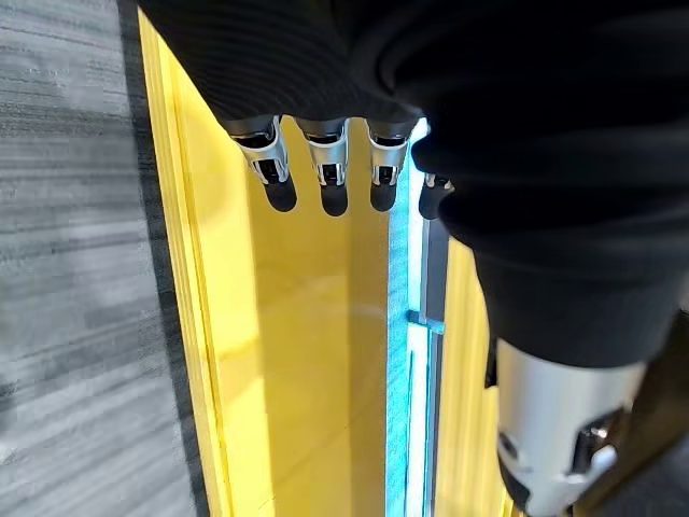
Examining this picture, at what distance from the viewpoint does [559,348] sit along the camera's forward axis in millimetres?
62

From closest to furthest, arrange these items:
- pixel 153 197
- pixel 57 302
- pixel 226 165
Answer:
pixel 226 165, pixel 57 302, pixel 153 197

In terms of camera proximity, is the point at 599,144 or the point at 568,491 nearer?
the point at 599,144

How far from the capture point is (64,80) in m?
0.443

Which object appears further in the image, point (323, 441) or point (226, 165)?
point (323, 441)

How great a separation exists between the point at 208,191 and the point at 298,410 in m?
0.411

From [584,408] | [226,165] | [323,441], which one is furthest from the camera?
[323,441]

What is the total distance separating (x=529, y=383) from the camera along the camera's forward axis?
0.225 ft

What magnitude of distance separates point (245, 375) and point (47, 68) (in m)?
0.478

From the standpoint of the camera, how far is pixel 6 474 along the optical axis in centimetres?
46.8

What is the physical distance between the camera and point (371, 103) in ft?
0.257

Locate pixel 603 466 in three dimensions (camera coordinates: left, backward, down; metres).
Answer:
(-0.052, -0.070, 0.039)

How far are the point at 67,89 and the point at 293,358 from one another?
49.2cm

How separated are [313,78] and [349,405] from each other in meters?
0.766

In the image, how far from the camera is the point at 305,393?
612 millimetres

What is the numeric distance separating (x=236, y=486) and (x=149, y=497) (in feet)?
0.885

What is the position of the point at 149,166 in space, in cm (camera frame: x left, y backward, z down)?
(32.6, -54.3, -17.9)

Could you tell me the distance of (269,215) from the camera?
461mm

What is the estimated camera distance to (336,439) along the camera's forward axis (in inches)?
29.38

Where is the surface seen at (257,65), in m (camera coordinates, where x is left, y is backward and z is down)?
(0.019, -0.068, -0.043)

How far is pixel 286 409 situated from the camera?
58.0cm

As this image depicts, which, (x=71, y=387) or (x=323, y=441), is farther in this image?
(x=323, y=441)

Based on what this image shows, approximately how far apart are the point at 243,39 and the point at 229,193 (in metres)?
0.371
